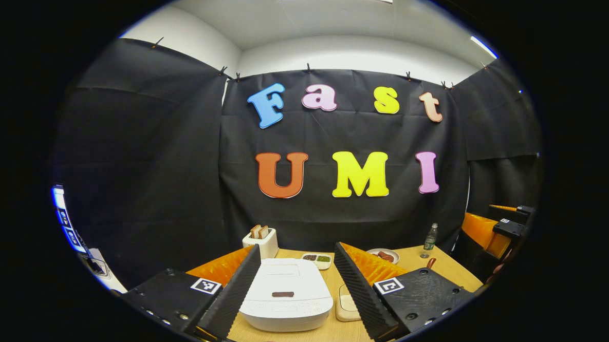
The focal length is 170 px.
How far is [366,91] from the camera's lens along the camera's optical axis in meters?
0.80

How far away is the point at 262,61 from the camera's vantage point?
2.945ft

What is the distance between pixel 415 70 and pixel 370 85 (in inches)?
23.46

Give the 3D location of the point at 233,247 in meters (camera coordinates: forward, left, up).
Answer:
(0.800, 0.414, -0.505)

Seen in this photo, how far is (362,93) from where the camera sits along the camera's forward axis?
802 mm

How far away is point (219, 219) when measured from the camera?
77.2 centimetres

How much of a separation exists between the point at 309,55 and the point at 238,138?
32.59 inches

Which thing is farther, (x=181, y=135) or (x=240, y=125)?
(x=240, y=125)

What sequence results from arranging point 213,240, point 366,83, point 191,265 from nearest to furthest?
point 191,265
point 213,240
point 366,83

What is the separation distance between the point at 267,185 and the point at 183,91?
0.75m

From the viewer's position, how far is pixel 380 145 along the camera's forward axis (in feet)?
2.58

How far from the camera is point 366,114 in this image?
2.604 ft

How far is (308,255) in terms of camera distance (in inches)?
27.32

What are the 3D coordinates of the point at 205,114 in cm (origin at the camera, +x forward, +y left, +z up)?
(73.7, 54.5, 35.8)

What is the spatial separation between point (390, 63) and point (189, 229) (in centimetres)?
173.8

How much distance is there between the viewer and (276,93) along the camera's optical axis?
860 millimetres

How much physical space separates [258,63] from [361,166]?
1.05 metres

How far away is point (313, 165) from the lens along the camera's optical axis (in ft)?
2.66

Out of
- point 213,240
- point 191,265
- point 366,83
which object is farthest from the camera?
point 366,83

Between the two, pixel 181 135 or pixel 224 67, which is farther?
pixel 224 67

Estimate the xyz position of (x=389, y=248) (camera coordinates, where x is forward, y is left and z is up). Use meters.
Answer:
(0.736, -0.480, -0.490)

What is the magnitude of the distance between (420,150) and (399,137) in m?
0.15

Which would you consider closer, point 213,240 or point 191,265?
point 191,265
